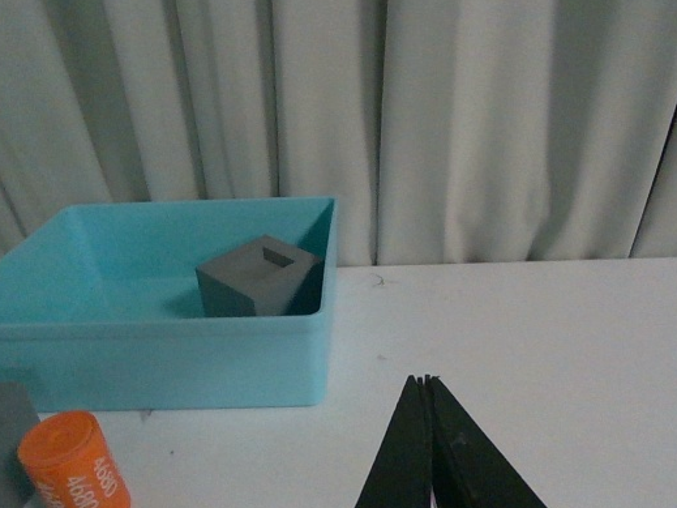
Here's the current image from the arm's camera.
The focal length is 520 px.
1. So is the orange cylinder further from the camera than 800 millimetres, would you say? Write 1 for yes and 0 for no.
0
